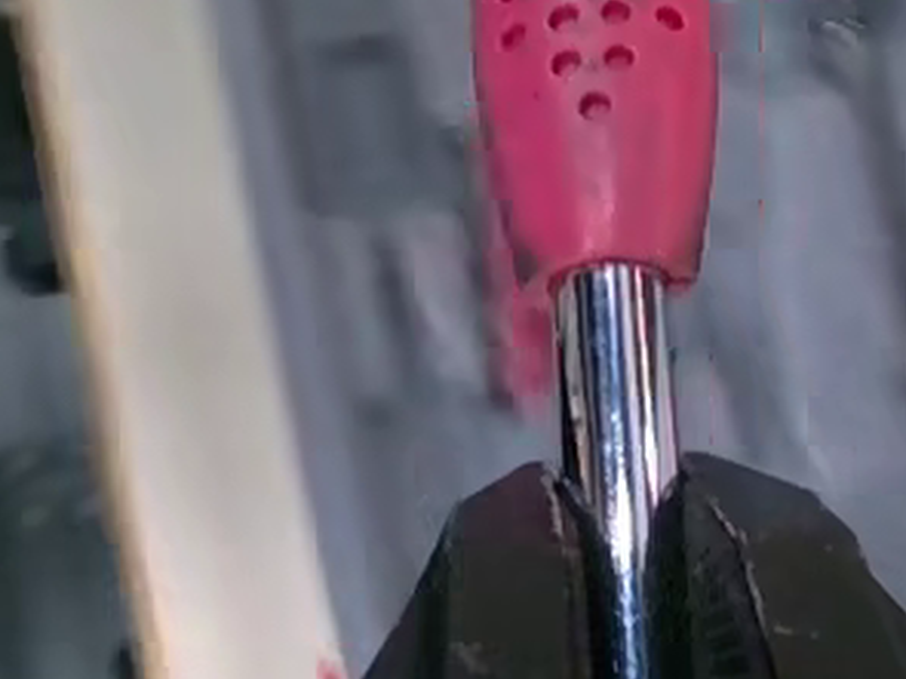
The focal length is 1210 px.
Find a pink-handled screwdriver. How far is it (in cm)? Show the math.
Pixel: (591, 26)
Opposite edges: (514, 256), (701, 246)
Apparent size = sqrt((701 - 514)^2 + (256 - 246)^2) = 187 px
Physical size: about 1.6 cm
Depth = focal length * physical size / apparent size = 1210 * 1.6 / 187 = 10.4 cm
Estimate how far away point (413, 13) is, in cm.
19.9
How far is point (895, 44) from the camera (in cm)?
19.8
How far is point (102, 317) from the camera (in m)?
0.220
